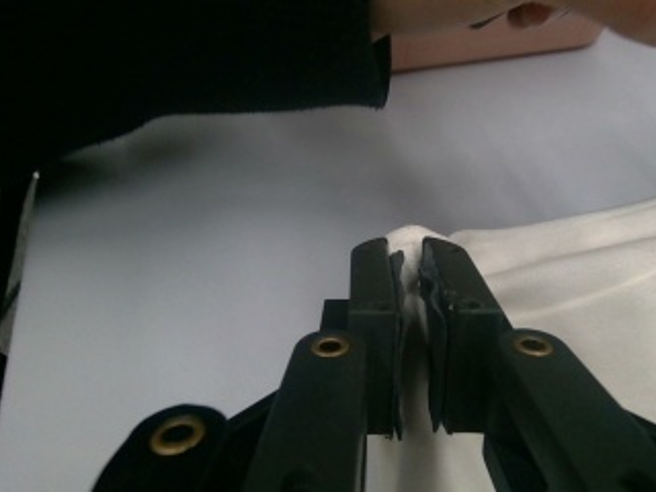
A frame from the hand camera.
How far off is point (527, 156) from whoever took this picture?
21.9cm

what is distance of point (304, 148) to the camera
22.8cm

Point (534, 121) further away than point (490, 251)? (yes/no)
Yes

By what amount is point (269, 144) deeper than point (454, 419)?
15.2cm

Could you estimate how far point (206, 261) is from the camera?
19.2cm

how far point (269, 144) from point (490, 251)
12.1cm

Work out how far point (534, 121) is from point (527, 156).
2.8cm

